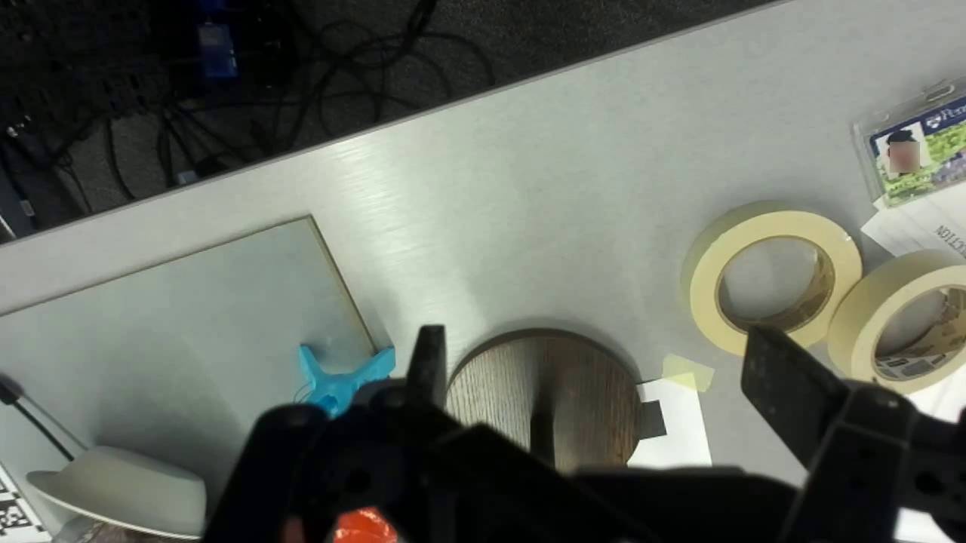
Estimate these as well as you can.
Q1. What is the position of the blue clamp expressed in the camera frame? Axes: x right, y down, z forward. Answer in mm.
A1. (-113, 86, 413)

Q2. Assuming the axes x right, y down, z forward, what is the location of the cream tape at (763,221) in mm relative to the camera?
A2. (188, -34, 374)

